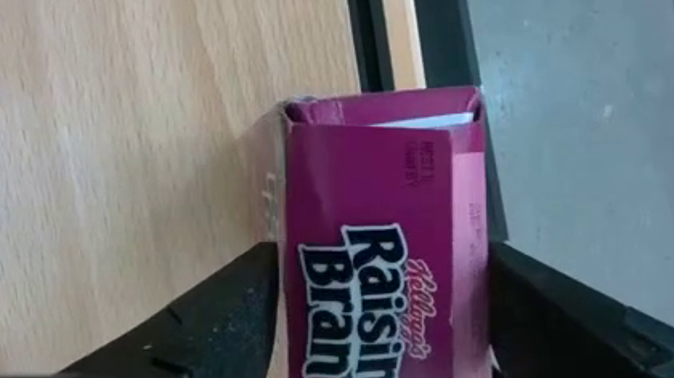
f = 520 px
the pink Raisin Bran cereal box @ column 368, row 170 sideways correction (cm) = left by 0.6
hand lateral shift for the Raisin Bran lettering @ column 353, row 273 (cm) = left by 0.8
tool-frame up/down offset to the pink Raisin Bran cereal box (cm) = up by 2.5
